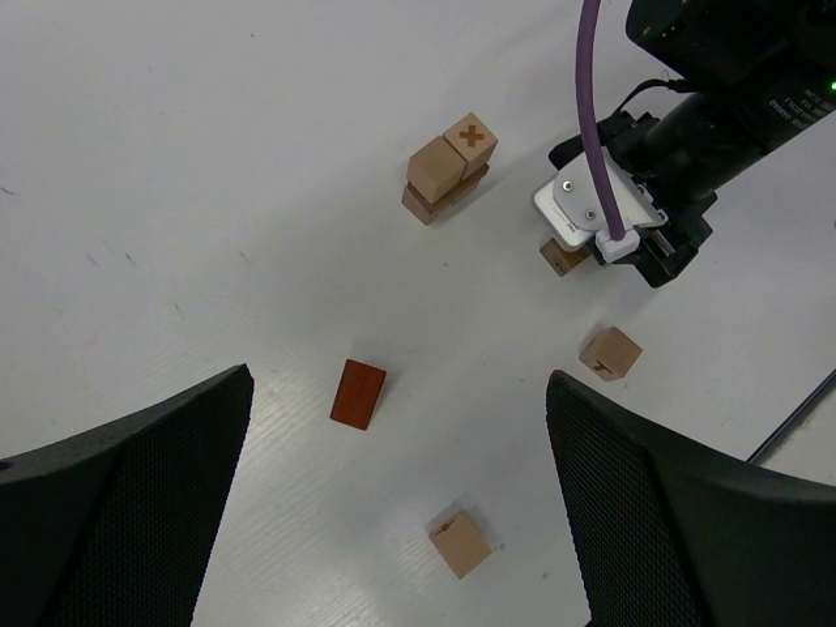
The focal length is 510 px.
**If a robot correctly reported which side of the small dark-brown rectangular wooden block at x=361, y=384 the cube at x=610, y=353 is on, what did it report, right or left?**
right

**If the cube at x=610, y=353 tows the small dark-brown rectangular wooden block at x=361, y=384 behind it, which way is the pair heading in the image, left or right?**
right

